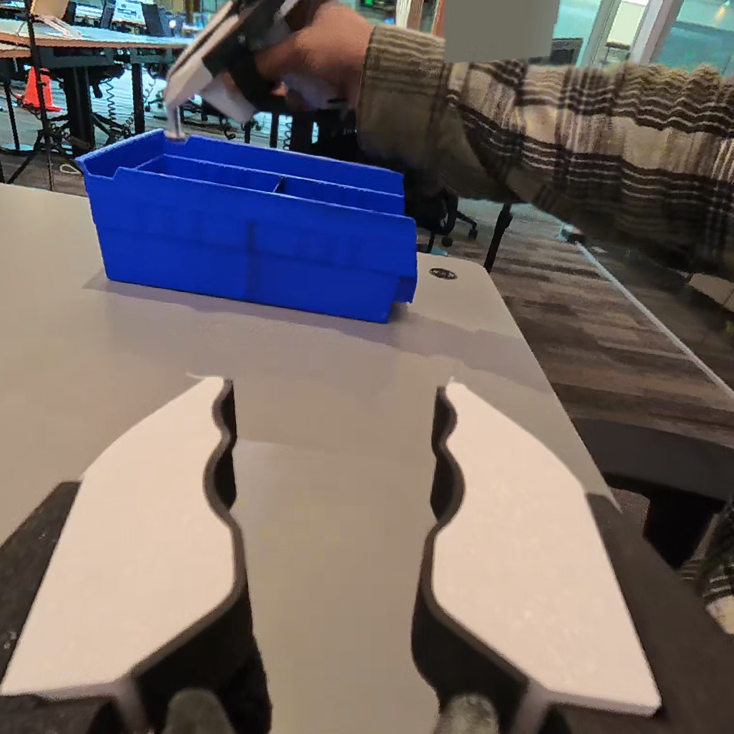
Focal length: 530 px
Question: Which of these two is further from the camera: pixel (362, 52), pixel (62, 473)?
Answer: pixel (362, 52)

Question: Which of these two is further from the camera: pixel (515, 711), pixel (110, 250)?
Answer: pixel (110, 250)

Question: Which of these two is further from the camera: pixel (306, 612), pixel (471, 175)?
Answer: pixel (471, 175)

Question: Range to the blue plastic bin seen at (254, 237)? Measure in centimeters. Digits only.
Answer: 46.6

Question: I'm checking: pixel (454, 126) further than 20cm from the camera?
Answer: yep

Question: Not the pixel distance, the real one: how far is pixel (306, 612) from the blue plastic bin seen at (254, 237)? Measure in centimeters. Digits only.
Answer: 33.3

